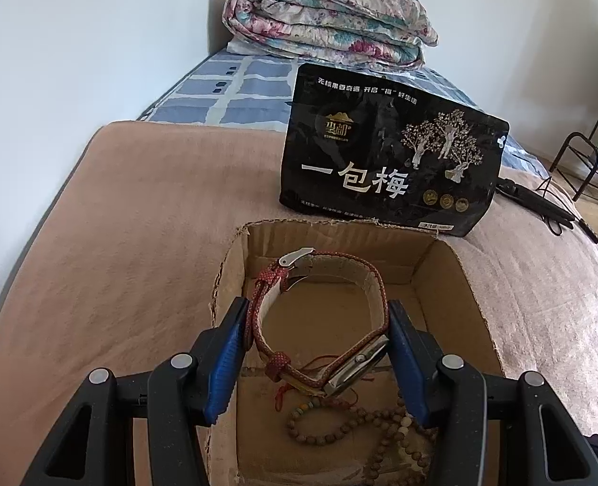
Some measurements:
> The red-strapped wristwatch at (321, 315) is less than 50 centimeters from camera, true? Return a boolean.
True
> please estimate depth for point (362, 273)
12.1 centimeters
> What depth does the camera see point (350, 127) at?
25.9 centimeters
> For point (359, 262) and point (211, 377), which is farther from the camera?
Point (359, 262)
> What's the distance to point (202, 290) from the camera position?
23.3 centimeters
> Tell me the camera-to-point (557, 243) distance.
35.3 centimeters
